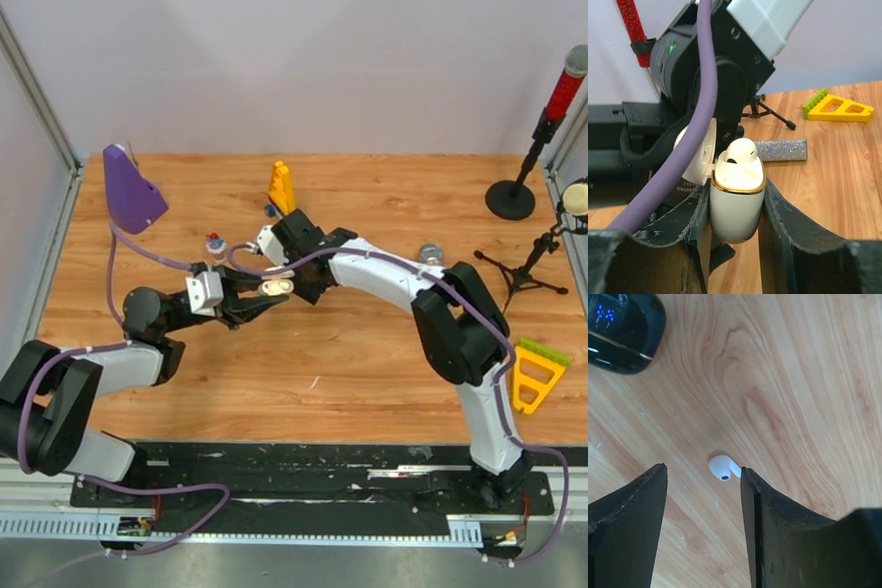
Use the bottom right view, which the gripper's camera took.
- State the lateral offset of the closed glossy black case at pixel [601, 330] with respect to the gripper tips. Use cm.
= 4.4 to the left
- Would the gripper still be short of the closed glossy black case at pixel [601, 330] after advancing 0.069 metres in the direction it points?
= No
